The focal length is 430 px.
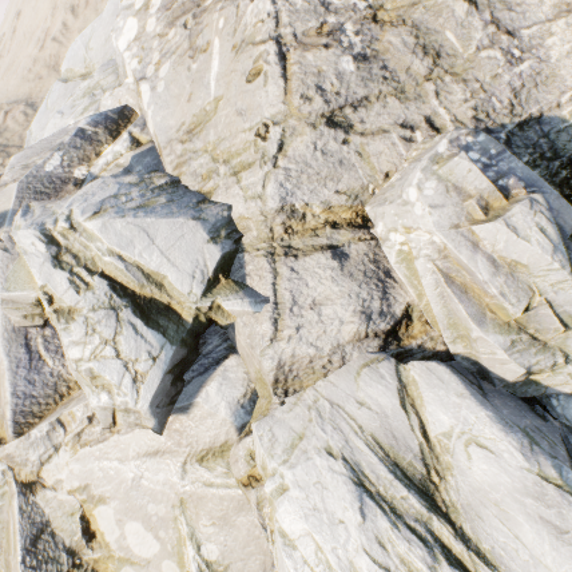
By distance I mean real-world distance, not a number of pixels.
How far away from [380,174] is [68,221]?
21.5 feet

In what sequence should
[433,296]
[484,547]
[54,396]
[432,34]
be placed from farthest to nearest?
[54,396] > [432,34] > [433,296] > [484,547]

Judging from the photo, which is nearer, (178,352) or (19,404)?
(178,352)

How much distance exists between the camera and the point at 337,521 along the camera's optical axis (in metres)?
6.80

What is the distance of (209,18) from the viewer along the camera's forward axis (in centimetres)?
1047

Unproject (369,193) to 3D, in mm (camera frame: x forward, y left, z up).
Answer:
(8515, -1573, 1807)

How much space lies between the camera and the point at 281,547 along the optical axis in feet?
23.0

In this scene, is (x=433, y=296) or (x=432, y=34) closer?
(x=433, y=296)

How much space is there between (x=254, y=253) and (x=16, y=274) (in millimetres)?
5891

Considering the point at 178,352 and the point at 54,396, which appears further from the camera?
the point at 54,396

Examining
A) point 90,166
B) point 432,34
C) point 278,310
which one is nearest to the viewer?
point 278,310

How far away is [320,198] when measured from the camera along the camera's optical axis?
862 cm

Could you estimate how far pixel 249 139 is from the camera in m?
9.19

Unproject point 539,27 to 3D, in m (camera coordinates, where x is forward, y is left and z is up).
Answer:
(8.29, -4.53, 4.70)

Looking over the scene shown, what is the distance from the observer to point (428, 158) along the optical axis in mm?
7077

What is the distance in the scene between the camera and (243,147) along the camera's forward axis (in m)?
9.23

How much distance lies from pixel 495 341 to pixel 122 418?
7107mm

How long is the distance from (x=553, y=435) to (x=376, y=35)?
8.04m

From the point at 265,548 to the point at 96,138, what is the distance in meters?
11.0

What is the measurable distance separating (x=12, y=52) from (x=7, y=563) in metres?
46.1

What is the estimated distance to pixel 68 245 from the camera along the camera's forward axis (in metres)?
8.91

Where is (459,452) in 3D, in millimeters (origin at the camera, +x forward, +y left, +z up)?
(6876, -2579, -2522)

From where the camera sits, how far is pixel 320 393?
26.1 ft
